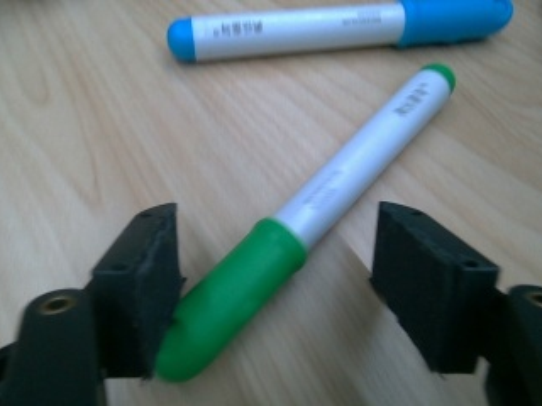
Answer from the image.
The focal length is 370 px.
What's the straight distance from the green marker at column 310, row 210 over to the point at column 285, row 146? about 0.033 meters
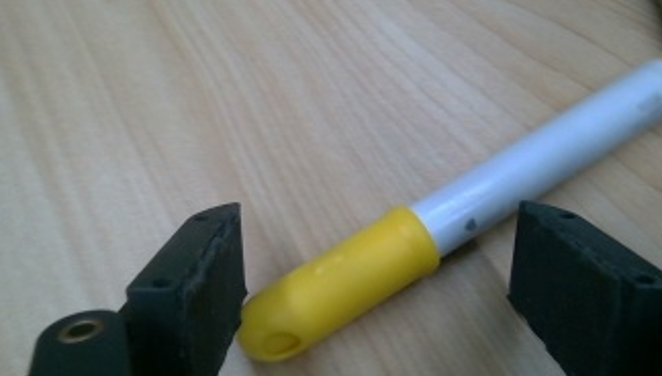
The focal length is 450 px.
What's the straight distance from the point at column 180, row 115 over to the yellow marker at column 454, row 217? about 0.086 meters
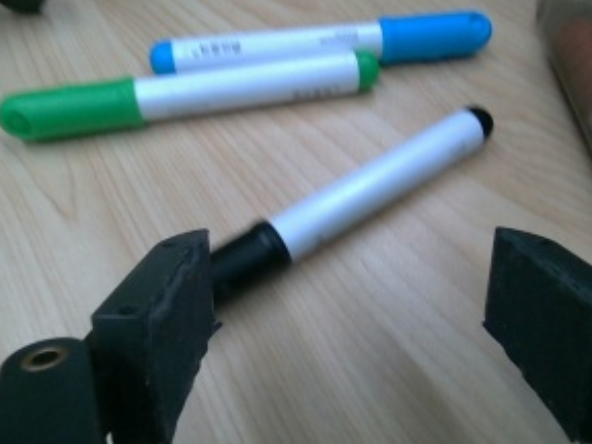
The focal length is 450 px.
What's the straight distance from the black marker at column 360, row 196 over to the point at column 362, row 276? about 0.025 meters
